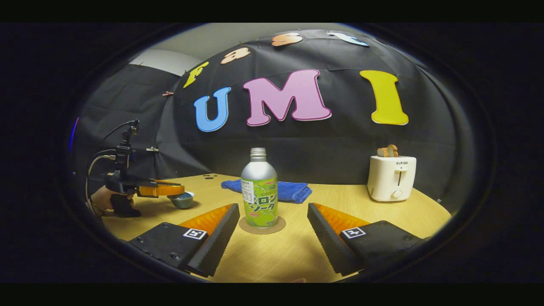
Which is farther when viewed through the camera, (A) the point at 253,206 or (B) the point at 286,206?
(B) the point at 286,206

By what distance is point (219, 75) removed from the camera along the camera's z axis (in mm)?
587

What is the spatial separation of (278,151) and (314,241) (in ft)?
1.498

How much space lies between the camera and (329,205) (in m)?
0.348

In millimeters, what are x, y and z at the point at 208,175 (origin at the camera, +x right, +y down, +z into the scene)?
(-394, 134, 761)

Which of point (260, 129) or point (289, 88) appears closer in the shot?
point (289, 88)

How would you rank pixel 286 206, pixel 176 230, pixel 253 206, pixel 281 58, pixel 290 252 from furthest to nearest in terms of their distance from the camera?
pixel 281 58 → pixel 286 206 → pixel 253 206 → pixel 290 252 → pixel 176 230

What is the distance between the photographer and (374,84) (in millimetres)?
359

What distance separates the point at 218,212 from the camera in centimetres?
12.0

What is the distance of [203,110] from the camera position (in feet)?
2.195

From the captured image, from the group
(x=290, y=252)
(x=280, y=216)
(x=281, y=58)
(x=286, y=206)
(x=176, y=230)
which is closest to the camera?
(x=176, y=230)

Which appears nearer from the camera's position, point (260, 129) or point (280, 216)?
point (280, 216)

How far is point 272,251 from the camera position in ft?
0.556

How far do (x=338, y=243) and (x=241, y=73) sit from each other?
0.747 m

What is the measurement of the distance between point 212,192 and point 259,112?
1.407 feet

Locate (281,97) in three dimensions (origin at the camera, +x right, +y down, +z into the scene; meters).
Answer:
(0.037, -0.281, 0.516)

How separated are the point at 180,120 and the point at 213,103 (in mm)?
356

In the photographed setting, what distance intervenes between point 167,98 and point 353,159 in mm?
1327

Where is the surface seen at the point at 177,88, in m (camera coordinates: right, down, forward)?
(-0.742, -0.598, 0.730)

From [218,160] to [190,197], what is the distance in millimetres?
445

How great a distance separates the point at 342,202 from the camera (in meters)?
0.362

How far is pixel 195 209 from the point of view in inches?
12.30

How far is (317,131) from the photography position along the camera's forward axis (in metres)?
0.512
